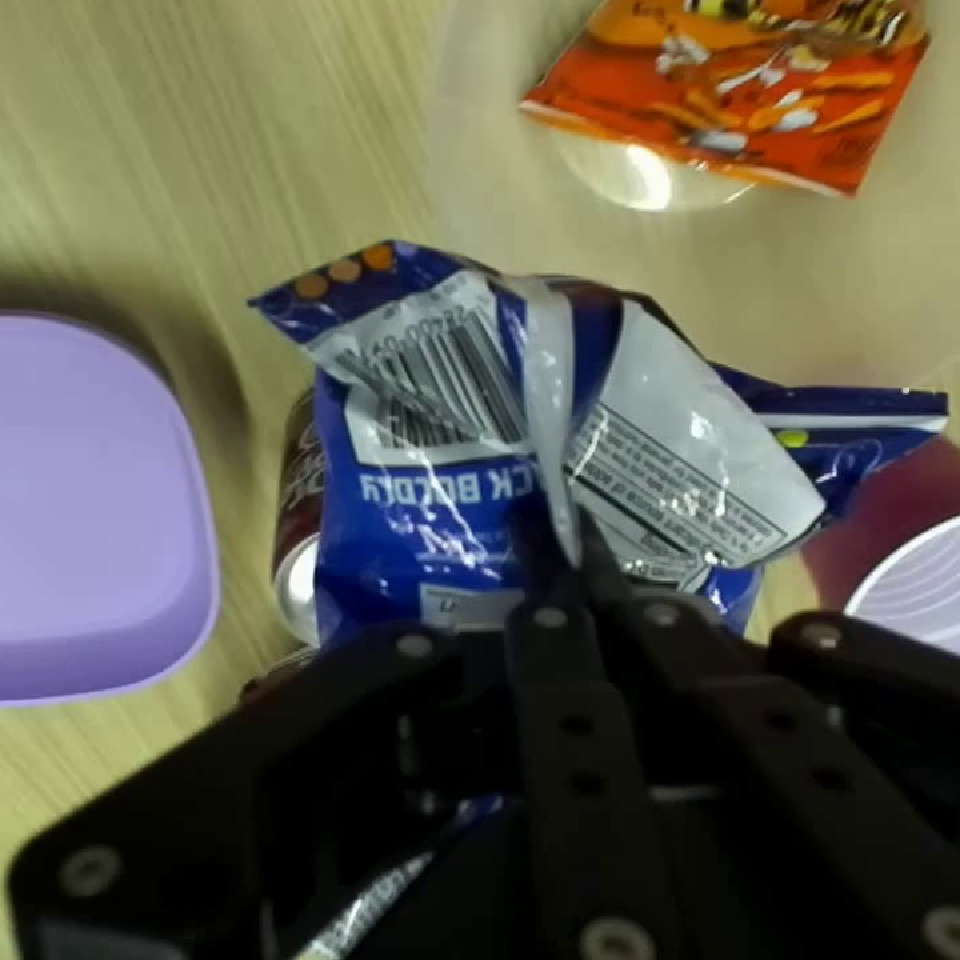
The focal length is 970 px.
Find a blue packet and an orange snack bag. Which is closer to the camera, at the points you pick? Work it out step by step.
Blue packet: at (522, 391), depth ~ 15.1 cm
Orange snack bag: at (754, 84), depth ~ 29.6 cm
Depths: 15.1 < 29.6
Closer to the camera: blue packet
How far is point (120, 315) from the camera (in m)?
0.38
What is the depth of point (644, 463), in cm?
15.4
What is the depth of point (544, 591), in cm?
13.6
